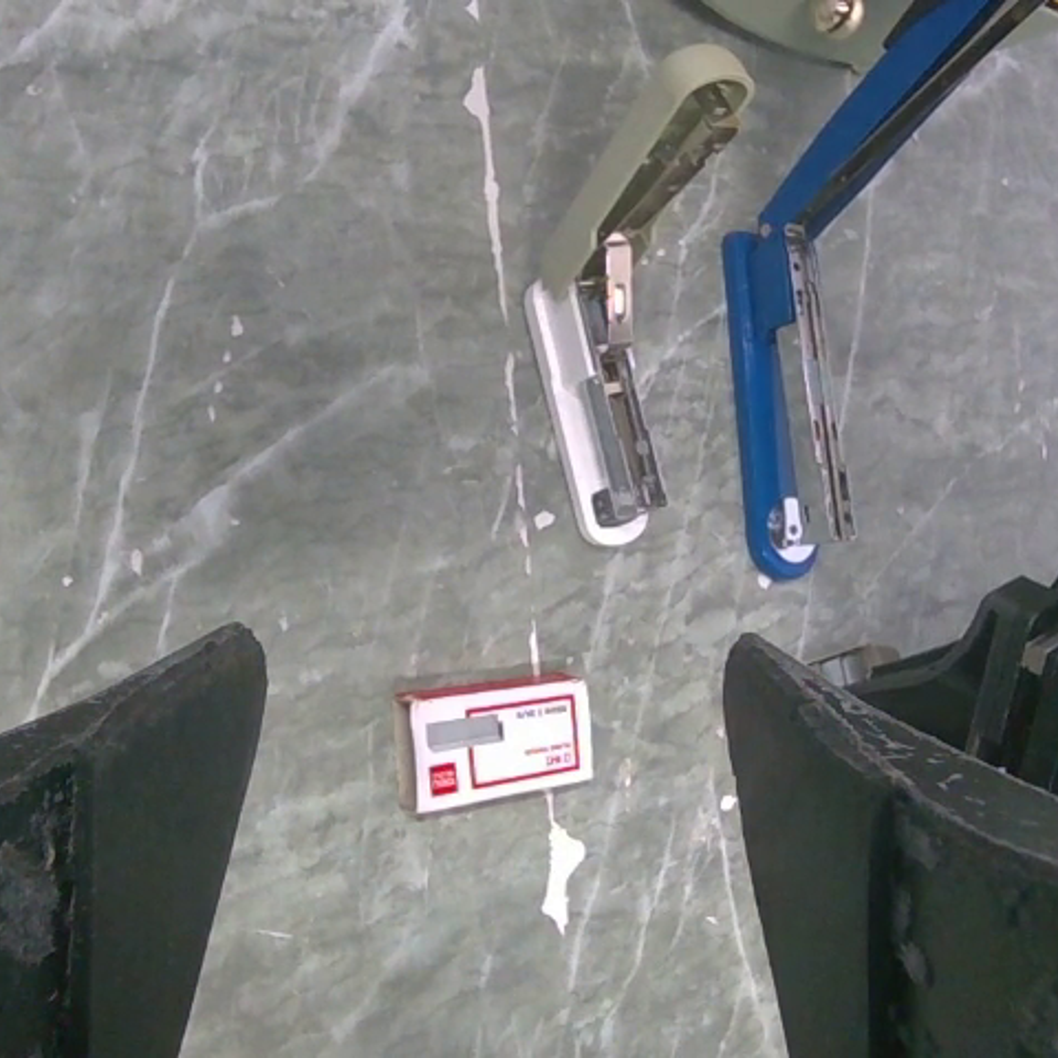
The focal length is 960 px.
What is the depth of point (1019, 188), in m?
0.541
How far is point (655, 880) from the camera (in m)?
0.371
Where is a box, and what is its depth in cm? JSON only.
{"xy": [494, 746], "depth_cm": 32.4}
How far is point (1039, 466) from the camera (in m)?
0.523
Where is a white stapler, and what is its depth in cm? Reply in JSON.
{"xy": [600, 419], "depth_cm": 35.4}
